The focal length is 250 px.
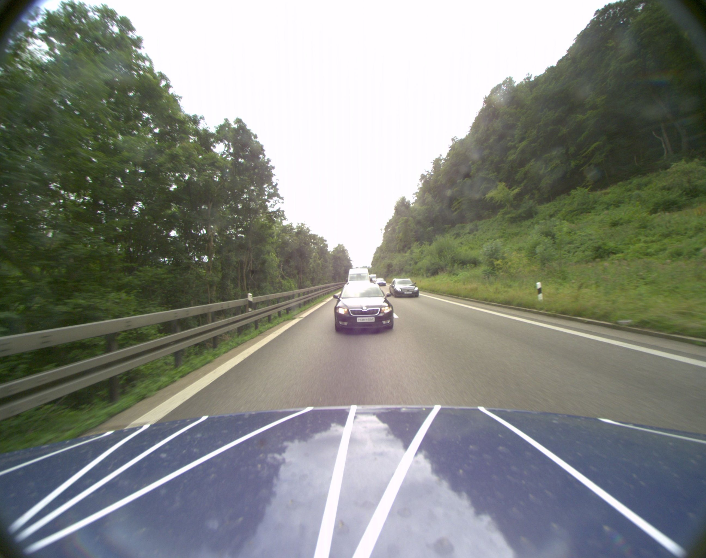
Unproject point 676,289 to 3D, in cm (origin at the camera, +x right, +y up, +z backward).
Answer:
(1070, -26, -823)

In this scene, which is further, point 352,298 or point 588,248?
point 588,248

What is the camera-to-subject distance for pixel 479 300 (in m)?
13.9

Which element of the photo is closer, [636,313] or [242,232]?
[636,313]

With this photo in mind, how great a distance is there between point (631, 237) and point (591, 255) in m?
3.20

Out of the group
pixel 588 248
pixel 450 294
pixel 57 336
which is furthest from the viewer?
pixel 588 248

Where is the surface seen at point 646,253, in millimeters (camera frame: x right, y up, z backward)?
(23726, 2321, -20136)

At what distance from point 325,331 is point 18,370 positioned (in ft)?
20.3

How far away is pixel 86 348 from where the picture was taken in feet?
10.5

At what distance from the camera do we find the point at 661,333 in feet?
18.2

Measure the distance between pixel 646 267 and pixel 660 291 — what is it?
3863 millimetres

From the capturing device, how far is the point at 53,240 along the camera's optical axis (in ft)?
18.6

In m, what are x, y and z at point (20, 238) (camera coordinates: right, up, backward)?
(-7.45, 0.95, -5.52)

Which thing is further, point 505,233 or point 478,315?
point 505,233

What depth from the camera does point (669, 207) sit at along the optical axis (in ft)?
95.8

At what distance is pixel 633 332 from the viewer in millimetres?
6050

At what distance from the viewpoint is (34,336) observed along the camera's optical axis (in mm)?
6756

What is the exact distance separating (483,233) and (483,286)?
47.6m

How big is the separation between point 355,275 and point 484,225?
5754 cm

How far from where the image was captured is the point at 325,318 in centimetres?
1096

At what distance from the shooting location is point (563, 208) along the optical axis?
49.6m

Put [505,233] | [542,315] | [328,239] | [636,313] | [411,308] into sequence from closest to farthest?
[636,313]
[542,315]
[411,308]
[505,233]
[328,239]

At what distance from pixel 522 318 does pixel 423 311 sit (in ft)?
12.9
